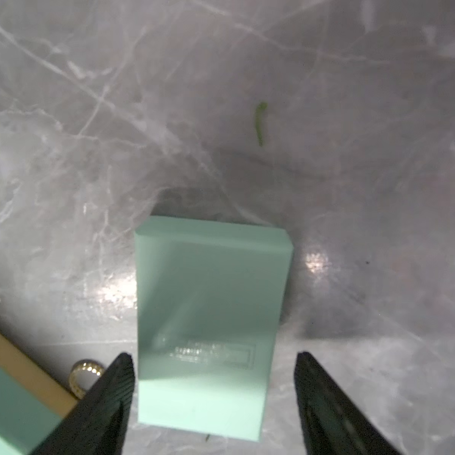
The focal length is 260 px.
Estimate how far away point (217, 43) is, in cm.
8.0
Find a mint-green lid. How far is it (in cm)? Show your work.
Pixel: (209, 315)
Edges: (136, 317), (275, 336)
Size in pixels = sqrt((275 - 136)^2 + (336 - 317)^2) = 140 px
Real size: about 4.8 cm
Distance = focal length * real size / size in pixels = 260 * 4.8 / 140 = 8.9 cm
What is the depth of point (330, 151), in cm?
8.6
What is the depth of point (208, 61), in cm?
8.1
